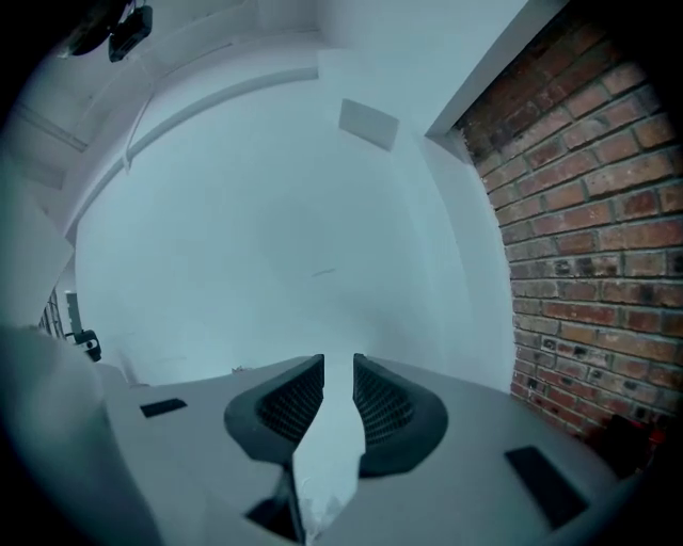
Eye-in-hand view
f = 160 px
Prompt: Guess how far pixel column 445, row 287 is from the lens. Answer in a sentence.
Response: Pixel column 445, row 287 is at a depth of 18.4 in.

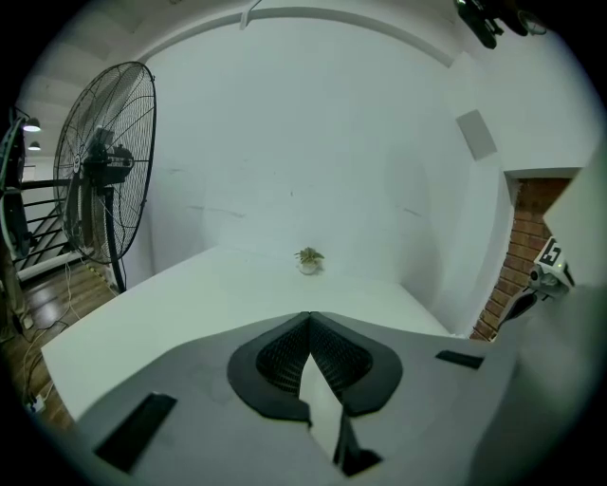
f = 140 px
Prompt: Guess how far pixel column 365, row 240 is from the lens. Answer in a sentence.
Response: Pixel column 365, row 240 is at a depth of 19.9 in.

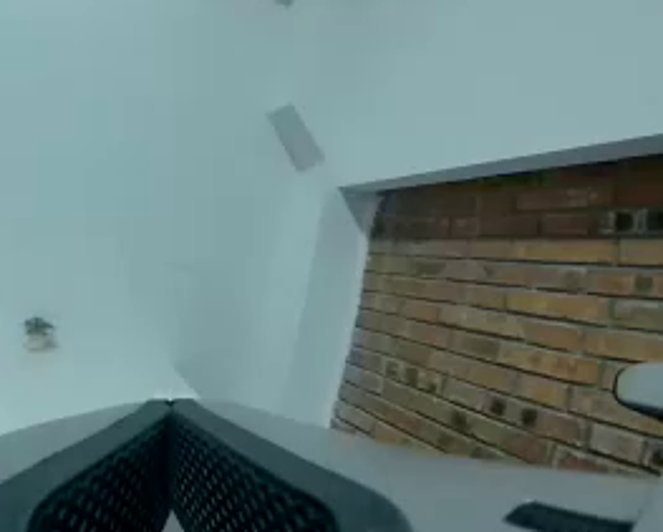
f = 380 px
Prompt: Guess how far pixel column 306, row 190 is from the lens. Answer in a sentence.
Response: Pixel column 306, row 190 is at a depth of 49.5 in.

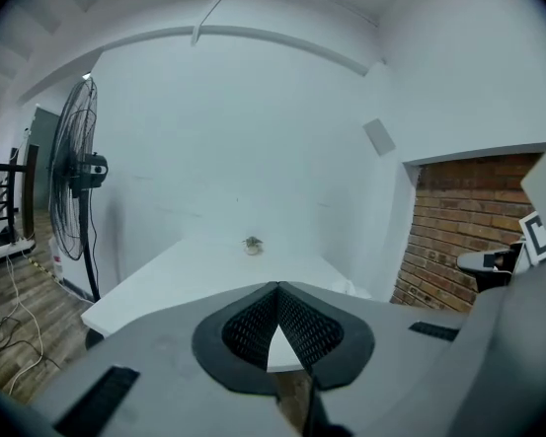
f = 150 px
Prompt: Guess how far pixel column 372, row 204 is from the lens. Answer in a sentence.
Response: Pixel column 372, row 204 is at a depth of 33.3 in.

